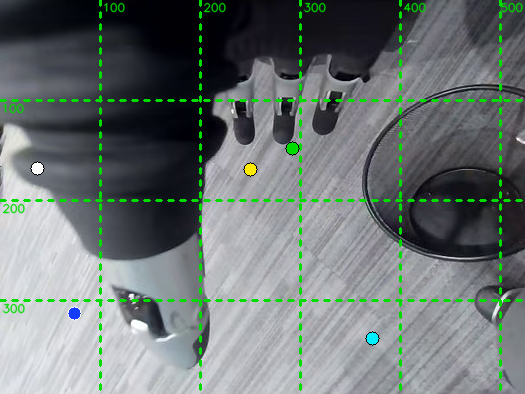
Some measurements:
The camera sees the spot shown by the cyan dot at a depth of 54.8 cm.
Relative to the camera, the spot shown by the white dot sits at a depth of 4.8 cm.
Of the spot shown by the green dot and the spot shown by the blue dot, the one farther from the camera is the spot shown by the blue dot.
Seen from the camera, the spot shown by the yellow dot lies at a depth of 89.7 cm.
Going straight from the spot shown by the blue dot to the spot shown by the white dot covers 187.4 cm.
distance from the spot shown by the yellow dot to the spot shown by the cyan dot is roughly 58.9 cm
